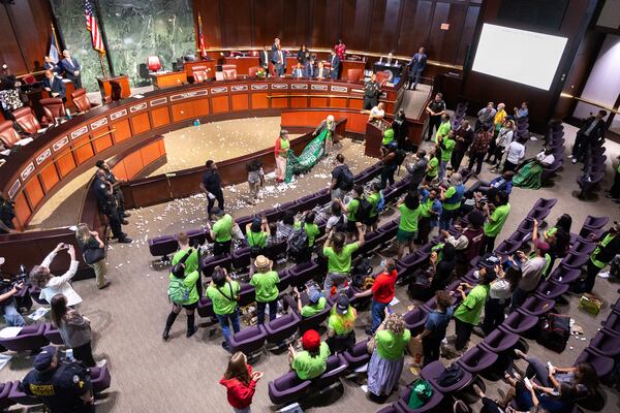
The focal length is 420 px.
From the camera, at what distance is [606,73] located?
44.9ft

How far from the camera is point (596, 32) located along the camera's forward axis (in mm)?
13305

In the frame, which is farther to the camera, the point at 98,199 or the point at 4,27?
the point at 4,27

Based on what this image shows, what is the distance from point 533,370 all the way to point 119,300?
628 cm

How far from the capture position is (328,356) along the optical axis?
207 inches

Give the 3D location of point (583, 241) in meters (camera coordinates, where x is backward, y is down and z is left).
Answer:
(-7.81, 0.64, -5.05)

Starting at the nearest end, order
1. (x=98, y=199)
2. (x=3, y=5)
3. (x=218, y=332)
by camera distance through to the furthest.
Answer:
(x=218, y=332), (x=98, y=199), (x=3, y=5)

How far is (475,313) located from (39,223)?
904 cm

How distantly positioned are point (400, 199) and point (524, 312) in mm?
4527

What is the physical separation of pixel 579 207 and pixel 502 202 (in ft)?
14.1

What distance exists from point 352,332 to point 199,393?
86.2 inches

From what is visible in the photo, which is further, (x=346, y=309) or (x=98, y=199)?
(x=98, y=199)

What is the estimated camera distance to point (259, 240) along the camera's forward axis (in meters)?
6.86

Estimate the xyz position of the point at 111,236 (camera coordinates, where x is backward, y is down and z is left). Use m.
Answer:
(-8.72, 0.63, 4.10)

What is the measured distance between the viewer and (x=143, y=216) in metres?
9.49

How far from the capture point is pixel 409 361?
20.3 feet

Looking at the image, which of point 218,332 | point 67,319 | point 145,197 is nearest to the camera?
point 67,319

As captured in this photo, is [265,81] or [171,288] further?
[265,81]

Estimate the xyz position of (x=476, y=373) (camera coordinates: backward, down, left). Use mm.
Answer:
(-5277, 2082, -2082)

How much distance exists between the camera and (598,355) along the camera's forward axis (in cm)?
561

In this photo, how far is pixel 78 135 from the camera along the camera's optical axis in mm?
10953

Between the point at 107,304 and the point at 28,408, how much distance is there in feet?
6.44

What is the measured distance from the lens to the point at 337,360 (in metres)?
5.38
